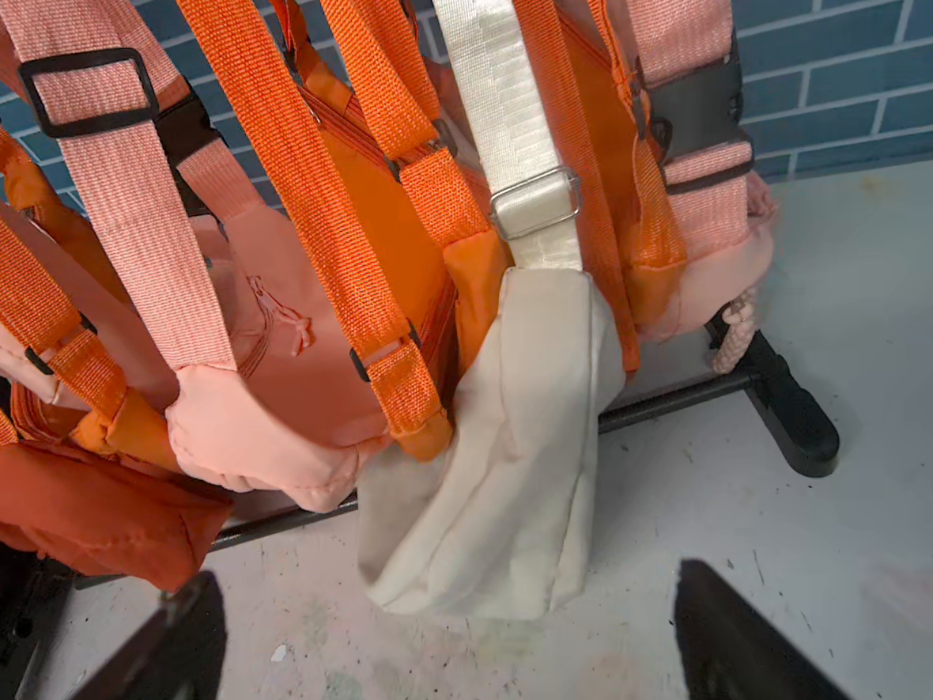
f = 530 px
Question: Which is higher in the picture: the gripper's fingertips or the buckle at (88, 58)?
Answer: the buckle at (88, 58)

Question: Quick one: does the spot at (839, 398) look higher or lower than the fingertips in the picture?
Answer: higher

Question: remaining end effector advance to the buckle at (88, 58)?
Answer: 13.6 cm

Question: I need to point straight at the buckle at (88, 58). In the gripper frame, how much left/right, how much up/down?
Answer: 12.3 cm left, 7.0 cm up

